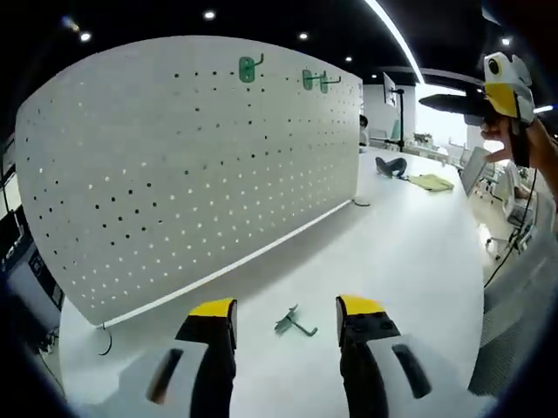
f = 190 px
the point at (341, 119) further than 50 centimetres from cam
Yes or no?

No.

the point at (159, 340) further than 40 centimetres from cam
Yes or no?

No.

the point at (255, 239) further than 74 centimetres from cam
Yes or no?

No.

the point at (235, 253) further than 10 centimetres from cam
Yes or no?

Yes.

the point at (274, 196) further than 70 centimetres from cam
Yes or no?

No.

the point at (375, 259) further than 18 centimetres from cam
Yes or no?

Yes.

